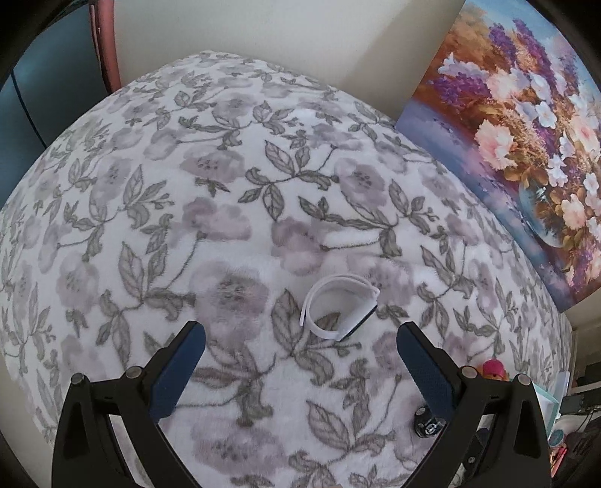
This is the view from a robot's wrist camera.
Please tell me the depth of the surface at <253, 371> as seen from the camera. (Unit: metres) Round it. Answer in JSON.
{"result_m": 0.16}
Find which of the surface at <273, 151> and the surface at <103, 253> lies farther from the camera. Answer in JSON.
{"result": "surface at <273, 151>"}
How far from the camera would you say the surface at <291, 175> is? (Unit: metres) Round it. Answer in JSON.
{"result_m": 0.23}
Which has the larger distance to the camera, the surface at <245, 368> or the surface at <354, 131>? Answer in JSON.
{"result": "surface at <354, 131>"}
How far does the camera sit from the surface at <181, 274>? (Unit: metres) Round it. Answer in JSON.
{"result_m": 0.17}
